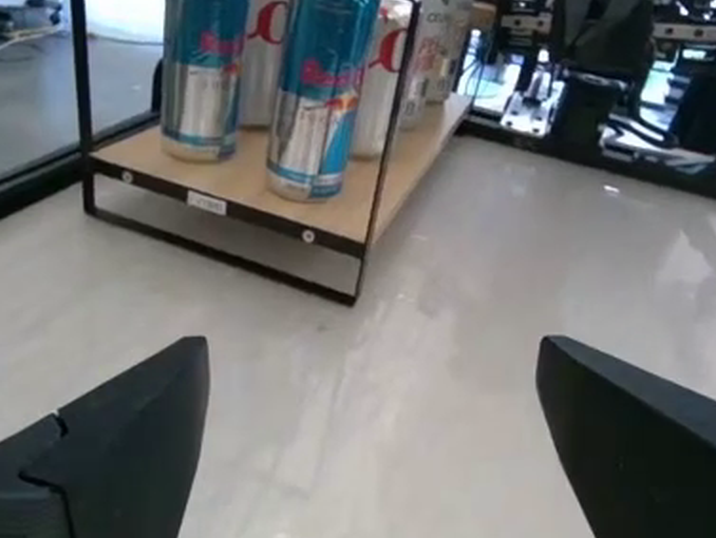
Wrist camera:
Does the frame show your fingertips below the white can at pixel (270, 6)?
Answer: Yes
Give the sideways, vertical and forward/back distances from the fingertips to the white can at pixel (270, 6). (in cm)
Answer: Left 4.2 cm, then up 7.2 cm, then forward 32.8 cm
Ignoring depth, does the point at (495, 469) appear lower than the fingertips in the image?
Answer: Yes
